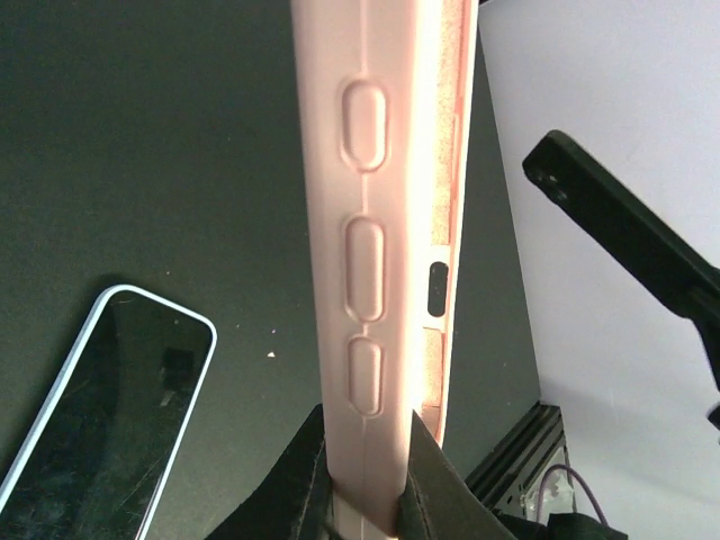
Which is farther away in this picture, the spot at (626,277) or the spot at (230,501)?
The spot at (626,277)

whether the spot at (14,410) is farther from the viewer than the spot at (548,102)
No

Range to the spot at (5,438) in cm?
21.3 centimeters

How much distance lies between the spot at (626,277) and the spot at (100,216), point to point in cm?
68.4 centimeters

I need to know which is nearer the camera, the spot at (100,216) or the spot at (645,387).
The spot at (100,216)

